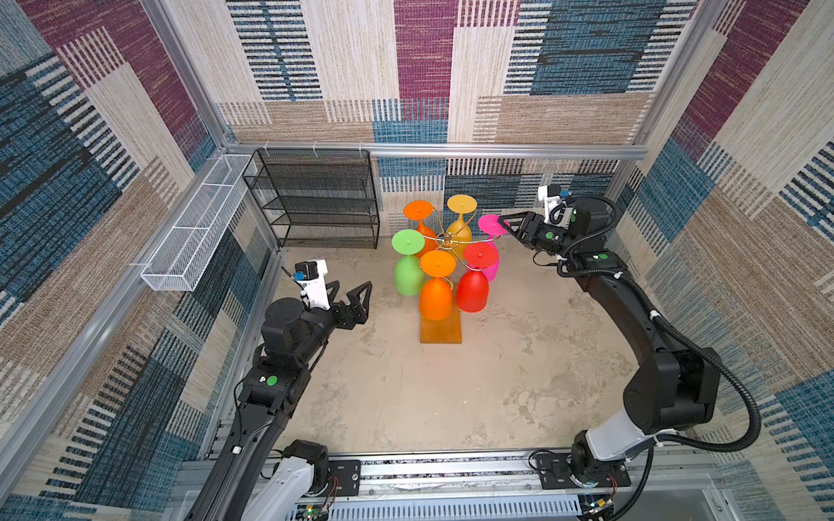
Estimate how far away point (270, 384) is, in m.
0.494
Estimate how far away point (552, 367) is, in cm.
92.2
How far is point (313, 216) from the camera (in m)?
1.199
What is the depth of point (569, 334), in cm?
98.5
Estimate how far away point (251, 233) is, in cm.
112.1
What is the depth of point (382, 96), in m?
0.867
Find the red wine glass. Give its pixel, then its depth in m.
(472, 284), 0.777 m
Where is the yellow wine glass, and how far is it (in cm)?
(459, 235), 90.1 cm
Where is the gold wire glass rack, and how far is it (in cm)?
(446, 237), 77.7 cm
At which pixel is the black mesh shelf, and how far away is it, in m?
(310, 198), 1.126 m
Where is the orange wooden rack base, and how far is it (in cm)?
(448, 331), 97.0 cm
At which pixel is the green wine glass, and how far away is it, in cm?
(408, 243), 75.2 cm
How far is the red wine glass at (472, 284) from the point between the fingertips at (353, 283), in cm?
27.6
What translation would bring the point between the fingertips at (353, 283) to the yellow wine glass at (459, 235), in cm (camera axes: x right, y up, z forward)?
24.7, 12.4, 20.2
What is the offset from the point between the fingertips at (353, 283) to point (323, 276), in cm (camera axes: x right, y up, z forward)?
-3.4, 1.7, -10.2
